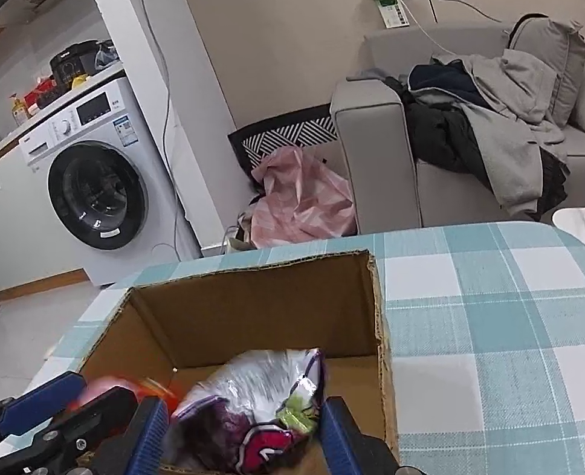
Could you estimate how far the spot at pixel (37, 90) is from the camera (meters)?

1.70

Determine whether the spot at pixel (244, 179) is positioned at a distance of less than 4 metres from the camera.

yes

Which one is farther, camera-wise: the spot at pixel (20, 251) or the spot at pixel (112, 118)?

spot at pixel (20, 251)

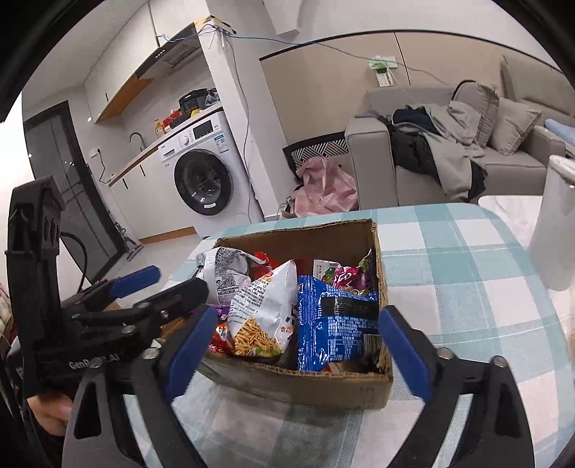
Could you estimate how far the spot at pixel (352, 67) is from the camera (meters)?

1.35

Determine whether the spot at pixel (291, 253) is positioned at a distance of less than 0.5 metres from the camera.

yes

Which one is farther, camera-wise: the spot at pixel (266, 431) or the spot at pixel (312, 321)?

spot at pixel (266, 431)

